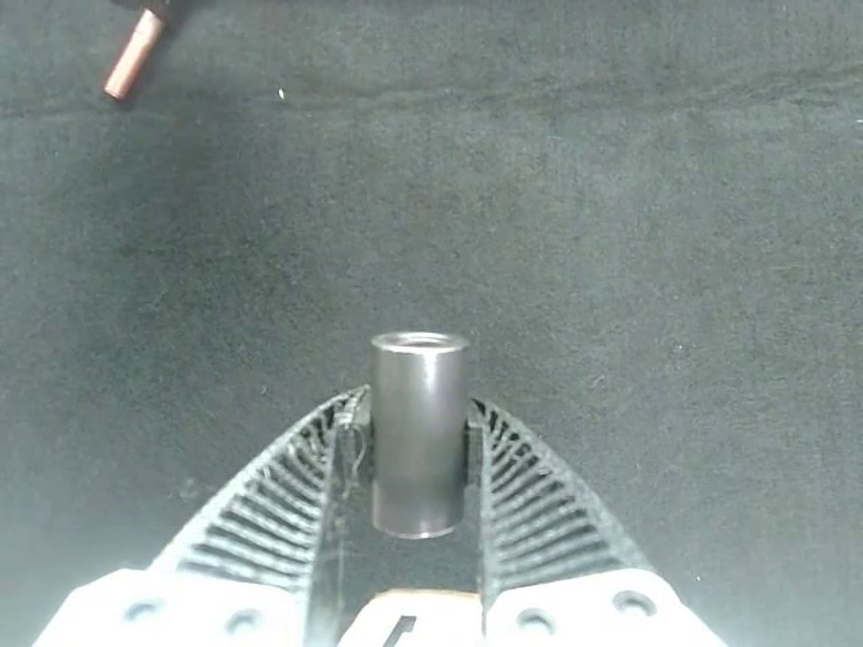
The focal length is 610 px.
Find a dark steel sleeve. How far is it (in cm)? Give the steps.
Position in the image: (420, 432)
Endpoints: (374, 435), (465, 435)
Apparent size = 465 − 374 = 91 px
Physical size ≈ 1.8 cm
Depth = focal length × physical size / apparent size = 610 × 1.8 / 91 = 12.1 cm
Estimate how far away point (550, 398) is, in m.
0.253
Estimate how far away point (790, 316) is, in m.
0.251
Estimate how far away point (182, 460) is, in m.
0.264
